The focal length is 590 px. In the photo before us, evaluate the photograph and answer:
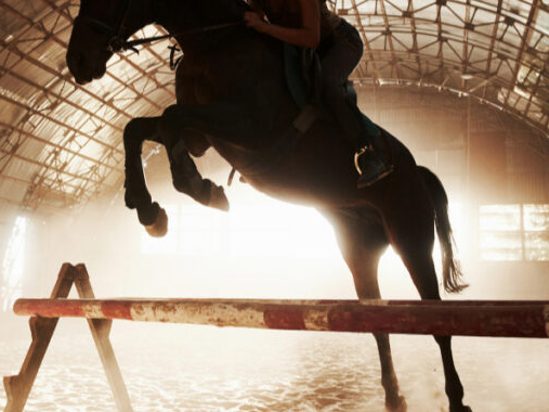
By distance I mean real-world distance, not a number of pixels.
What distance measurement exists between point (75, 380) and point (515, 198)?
26.3 metres

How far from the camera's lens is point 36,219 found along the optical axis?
29.9m

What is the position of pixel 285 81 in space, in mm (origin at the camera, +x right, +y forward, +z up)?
(69, 4252, 895)

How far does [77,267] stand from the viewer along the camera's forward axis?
5302 mm

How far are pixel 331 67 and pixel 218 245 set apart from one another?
26.9m

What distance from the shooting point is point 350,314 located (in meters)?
2.76

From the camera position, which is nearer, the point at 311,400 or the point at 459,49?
the point at 311,400

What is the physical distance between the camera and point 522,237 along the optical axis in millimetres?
29931

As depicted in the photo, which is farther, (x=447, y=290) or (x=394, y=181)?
(x=447, y=290)

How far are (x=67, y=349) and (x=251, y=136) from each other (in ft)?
32.5

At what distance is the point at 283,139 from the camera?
413 cm

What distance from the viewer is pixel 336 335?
59.8ft

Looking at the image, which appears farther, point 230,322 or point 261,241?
point 261,241

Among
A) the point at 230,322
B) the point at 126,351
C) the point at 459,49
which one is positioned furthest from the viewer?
the point at 459,49

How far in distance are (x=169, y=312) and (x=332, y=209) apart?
2147 millimetres

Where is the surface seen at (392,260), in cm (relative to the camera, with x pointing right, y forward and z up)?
(556, 2952, -259)

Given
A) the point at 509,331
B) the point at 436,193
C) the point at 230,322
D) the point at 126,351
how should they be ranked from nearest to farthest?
1. the point at 509,331
2. the point at 230,322
3. the point at 436,193
4. the point at 126,351

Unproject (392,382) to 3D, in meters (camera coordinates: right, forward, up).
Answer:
(1.08, 5.83, -1.65)

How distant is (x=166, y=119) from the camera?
12.1ft

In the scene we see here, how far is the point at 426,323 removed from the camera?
256 cm

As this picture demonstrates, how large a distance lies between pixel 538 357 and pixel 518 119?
20.2m

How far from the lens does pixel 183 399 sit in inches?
286

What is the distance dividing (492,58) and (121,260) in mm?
21081
